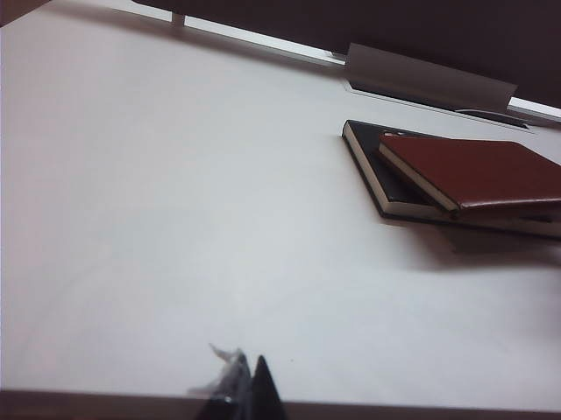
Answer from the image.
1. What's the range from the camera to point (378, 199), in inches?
Roughly 16.0 in
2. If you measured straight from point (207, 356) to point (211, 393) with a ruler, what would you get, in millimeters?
Roughly 22 mm
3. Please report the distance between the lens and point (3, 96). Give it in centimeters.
Roughly 39.3 cm
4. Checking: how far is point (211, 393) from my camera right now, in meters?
Roughly 0.216 m
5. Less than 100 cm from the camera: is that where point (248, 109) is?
Yes
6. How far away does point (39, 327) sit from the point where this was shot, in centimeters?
Roughly 22.0 cm
